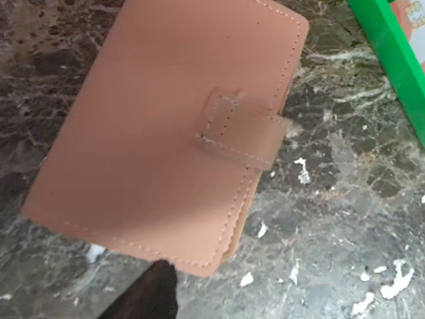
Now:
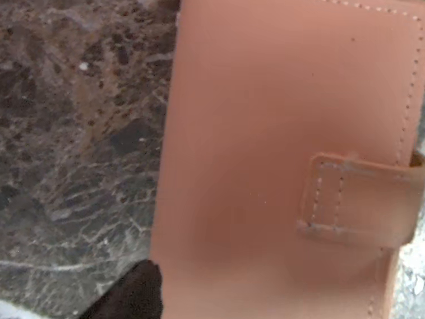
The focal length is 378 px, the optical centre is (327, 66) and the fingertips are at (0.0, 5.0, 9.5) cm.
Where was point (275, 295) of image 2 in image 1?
[156, 190]
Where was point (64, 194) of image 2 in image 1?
out of view
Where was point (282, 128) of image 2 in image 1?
[197, 66]
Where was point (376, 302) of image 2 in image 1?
[235, 209]
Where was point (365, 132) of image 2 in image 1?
[253, 83]
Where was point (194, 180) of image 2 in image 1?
[119, 88]
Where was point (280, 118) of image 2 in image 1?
[197, 59]
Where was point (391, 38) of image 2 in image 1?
[281, 30]
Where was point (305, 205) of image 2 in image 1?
[201, 122]
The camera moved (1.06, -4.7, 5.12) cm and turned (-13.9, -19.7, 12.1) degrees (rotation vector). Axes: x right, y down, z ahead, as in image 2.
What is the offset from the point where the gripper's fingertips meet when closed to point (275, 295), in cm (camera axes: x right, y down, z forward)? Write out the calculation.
Match in image 1: (156, 190)
Lens distortion: small
With the camera's turn undone = (156, 190) rotated by (13.9, 19.7, -12.1) degrees = (317, 104)
Shift in y = 104 - 295 = -191 px
Pixels from centre = 104 - 66 = 38 px
Depth = (focal length * move down - pixels from centre * move ahead) / shift = (378 * (-4.7) - 38 * 5.12) / (-191) = (-1776.6 - 194.56) / (-191) = -1971.16 / (-191) = 10.3 cm
Right of the camera ~ -1.5 cm
Down from the camera ~ 5.8 cm
From the fingertips = (right, down, depth) - fingertips = (-1.5, 5.8, 10.3) - (0.0, 5.0, 9.5) = (-1.5, 0.8, 0.8) cm
Between the fingers? maybe
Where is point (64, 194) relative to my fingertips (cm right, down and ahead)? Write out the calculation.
Match in image 1: out of view, so can't triangulate
Depth ~ 12.8 cm
Right of the camera ~ -8.9 cm
Down from the camera ~ 4.1 cm
From the fingertips = (right, down, depth) - fingertips = (-8.9, 4.1, 12.8) - (0.0, 5.0, 9.5) = (-8.9, -0.9, 3.3) cm
Between the fingers? no
